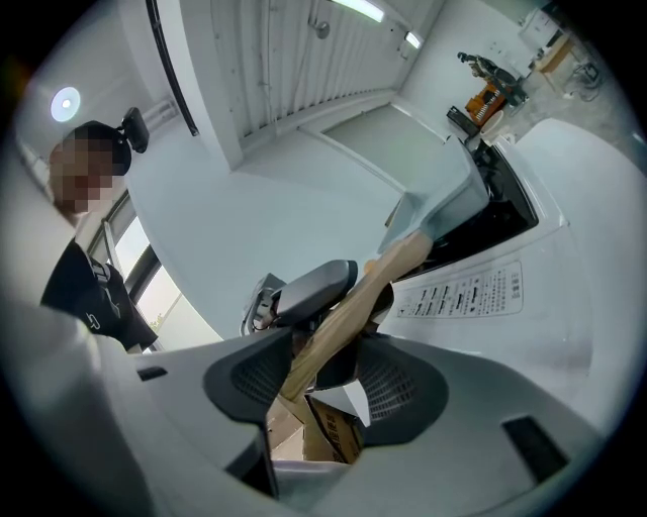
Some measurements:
What's the camera depth reading for pixel (359, 171)? (in cm) Number only. 166
How far is pixel (399, 157) from me, looking through this camera? (in cm) Number only. 220
In this picture, how far from the camera is pixel (327, 205)? (in cm) Number only. 143
Of pixel (270, 259) and pixel (346, 144), which has the smaller depth? pixel (270, 259)
camera to pixel (246, 244) distance pls
(in cm) Number only. 120
Estimate how far pixel (359, 171) lies from pixel (327, 205) in the physical scene. (in cm) Number only. 69
What's the distance from my viewpoint to pixel (335, 244)? (in cm) Number only. 133
Quick check: how far is pixel (335, 244) from pixel (246, 244)? (in cm) Number only. 77
